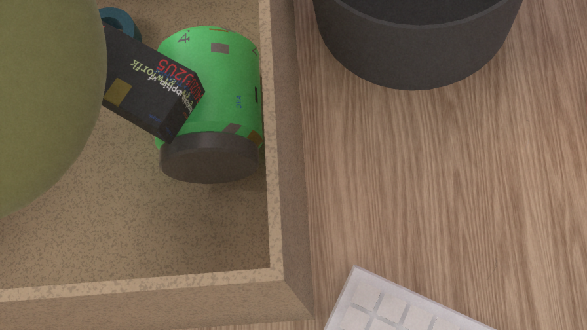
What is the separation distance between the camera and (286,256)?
0.311m

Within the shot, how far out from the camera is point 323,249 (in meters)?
0.466

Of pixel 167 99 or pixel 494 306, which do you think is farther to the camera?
pixel 494 306

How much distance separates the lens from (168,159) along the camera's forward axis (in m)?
0.432

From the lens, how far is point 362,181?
0.481 meters

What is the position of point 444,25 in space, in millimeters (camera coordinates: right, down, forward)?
(99, -92, 411)

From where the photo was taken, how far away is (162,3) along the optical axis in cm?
55.5

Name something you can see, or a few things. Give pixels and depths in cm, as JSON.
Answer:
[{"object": "jar", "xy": [220, 112], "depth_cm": 42.8}]

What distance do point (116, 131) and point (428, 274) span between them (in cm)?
27.4

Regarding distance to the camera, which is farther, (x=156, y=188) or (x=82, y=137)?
(x=156, y=188)

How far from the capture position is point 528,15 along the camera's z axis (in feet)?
1.681

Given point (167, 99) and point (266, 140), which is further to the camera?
point (167, 99)

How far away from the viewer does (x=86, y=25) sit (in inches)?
11.94

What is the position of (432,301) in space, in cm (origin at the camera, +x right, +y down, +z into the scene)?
(9.5, 9.4, 43.2)

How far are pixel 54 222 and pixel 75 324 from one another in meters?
0.122

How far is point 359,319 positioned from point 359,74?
194mm

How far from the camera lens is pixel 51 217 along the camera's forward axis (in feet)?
1.633

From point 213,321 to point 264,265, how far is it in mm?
59
